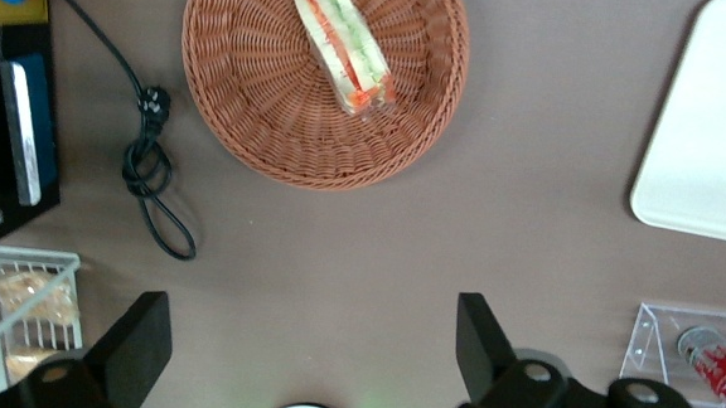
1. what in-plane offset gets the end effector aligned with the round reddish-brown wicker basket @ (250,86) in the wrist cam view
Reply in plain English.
4.1 inches to the left and 2.0 inches up to line up with the round reddish-brown wicker basket.
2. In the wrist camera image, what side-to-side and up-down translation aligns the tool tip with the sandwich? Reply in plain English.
0.2 inches to the right and 3.8 inches up to line up with the sandwich.
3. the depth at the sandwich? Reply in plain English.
Looks like 17.7 inches.
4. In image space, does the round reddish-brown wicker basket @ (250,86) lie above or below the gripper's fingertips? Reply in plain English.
The round reddish-brown wicker basket @ (250,86) appears above the gripper's fingertips in the picture.
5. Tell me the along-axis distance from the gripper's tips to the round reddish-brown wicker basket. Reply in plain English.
Estimated 16.0 inches.
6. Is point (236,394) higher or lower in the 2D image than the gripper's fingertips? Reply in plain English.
Point (236,394) is lower in the 2D image.
